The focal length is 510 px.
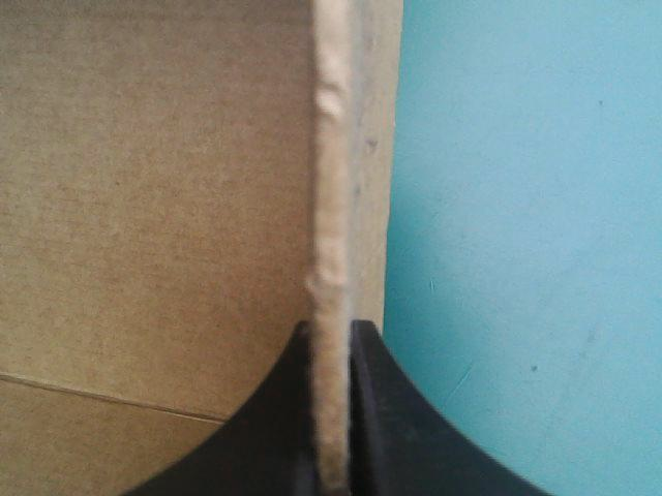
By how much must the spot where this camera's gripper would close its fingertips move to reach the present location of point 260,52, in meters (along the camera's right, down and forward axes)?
(-0.024, -0.087, 0.042)

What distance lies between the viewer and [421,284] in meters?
0.325

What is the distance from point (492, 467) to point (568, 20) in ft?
1.097

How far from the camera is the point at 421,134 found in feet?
1.113

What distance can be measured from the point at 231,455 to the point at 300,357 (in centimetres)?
3.2

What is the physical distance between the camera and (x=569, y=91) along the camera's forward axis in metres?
0.322

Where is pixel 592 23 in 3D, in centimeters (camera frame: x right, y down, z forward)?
(16.5, -12.6, 32.4)

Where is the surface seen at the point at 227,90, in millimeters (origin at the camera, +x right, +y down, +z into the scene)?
(-34, -44, 168)

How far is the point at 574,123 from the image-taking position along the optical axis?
1.047 ft

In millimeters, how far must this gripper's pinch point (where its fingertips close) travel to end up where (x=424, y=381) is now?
213

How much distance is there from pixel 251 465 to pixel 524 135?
30.4 cm

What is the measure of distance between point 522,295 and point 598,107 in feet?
0.408

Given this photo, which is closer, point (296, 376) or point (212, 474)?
point (212, 474)

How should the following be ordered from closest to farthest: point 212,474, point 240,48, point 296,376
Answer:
point 212,474 → point 296,376 → point 240,48

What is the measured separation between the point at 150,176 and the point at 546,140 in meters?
0.247

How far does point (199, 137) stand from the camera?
172 millimetres

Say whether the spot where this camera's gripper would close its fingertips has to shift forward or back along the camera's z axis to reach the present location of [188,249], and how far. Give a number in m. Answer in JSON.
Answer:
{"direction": "forward", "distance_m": 0.058}

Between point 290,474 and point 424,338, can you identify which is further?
point 424,338

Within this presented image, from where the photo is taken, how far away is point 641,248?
30.0 centimetres

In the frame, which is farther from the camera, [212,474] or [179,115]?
[179,115]

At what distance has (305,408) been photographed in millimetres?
81

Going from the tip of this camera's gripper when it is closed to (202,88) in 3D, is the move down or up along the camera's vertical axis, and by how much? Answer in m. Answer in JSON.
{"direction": "up", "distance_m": 0.077}

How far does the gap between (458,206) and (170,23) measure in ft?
0.711

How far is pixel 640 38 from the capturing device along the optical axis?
1.035 feet

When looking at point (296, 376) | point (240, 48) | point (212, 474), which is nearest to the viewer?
point (212, 474)

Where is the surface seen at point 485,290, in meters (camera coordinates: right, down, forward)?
(0.096, 0.041, 0.317)

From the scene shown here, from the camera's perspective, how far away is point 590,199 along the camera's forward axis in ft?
1.018
